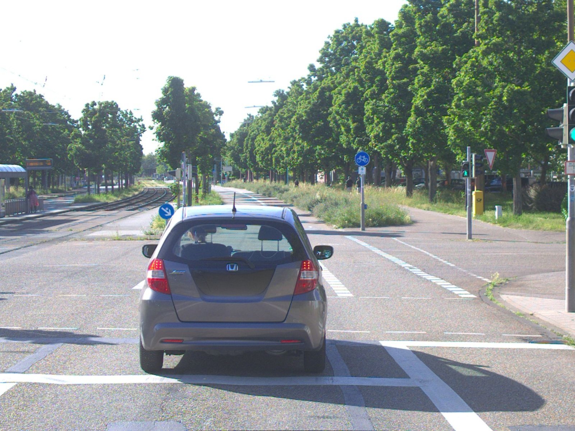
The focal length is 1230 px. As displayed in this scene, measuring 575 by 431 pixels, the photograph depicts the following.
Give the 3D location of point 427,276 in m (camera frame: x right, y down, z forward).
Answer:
(2.90, 1.25, 25.46)

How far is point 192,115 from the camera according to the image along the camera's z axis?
179ft

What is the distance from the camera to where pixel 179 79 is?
65.6 meters

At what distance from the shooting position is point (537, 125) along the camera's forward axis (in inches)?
2045

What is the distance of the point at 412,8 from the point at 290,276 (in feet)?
221

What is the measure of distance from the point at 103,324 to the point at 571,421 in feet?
25.9

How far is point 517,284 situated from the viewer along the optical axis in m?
23.2

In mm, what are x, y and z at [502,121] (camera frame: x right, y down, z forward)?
(8841, -3824, 50705)

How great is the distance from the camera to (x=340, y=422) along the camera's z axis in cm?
883

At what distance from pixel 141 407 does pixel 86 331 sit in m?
5.42

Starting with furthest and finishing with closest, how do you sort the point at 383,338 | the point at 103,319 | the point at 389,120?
the point at 389,120, the point at 103,319, the point at 383,338

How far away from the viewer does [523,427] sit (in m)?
8.59

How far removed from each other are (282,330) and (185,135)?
148ft

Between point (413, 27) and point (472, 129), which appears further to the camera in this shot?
point (413, 27)

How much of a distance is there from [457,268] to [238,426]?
19.7m

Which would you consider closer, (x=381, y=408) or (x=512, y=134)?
(x=381, y=408)

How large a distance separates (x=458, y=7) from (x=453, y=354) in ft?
177

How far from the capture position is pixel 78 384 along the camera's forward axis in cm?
1041

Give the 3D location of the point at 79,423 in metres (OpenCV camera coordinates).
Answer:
(-1.45, 1.45, 8.60)

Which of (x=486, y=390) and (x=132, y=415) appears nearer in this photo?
(x=132, y=415)

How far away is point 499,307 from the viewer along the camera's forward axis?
61.3 ft

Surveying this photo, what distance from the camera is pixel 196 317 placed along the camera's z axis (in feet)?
33.7

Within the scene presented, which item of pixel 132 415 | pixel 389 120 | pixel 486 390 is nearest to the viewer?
pixel 132 415
